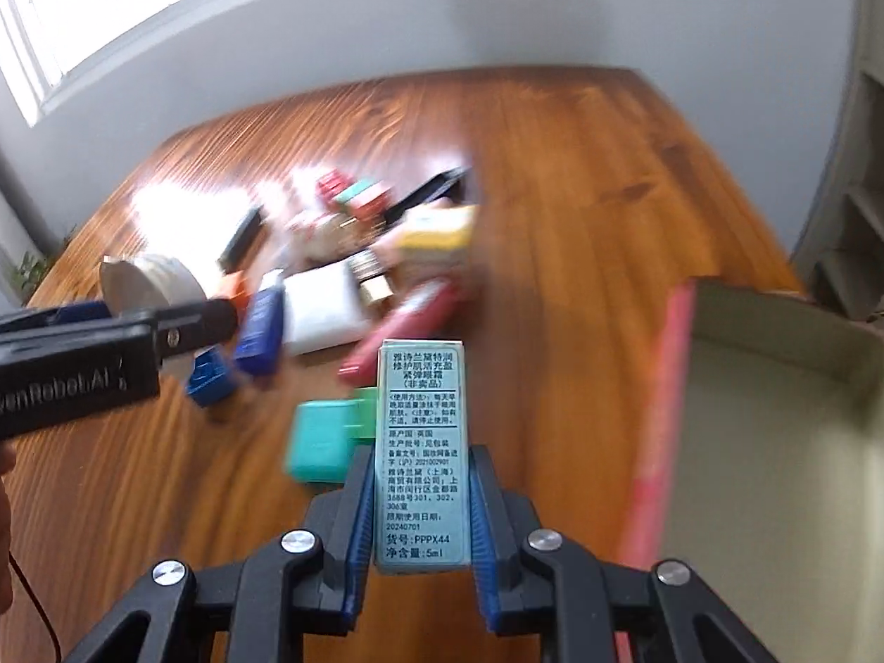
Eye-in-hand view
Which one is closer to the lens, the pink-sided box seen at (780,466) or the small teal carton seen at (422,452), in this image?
small teal carton

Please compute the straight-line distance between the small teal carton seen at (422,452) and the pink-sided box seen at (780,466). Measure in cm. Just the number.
23.0

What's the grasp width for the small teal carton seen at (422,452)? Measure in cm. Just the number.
2.4

